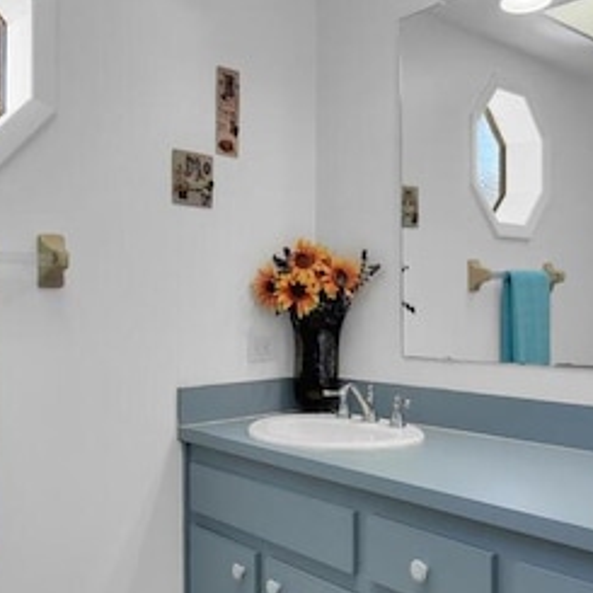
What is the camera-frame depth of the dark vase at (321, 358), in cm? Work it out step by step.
Edge pixels: (318, 308), (318, 413)
Actual span across the view ≈ 33.4 cm
Apparent span = 413 - 308 = 105 px
Focal length ≈ 750 px
Depth = focal length × actual span / apparent span = 750 × 33.4 / 105 = 238.6 cm
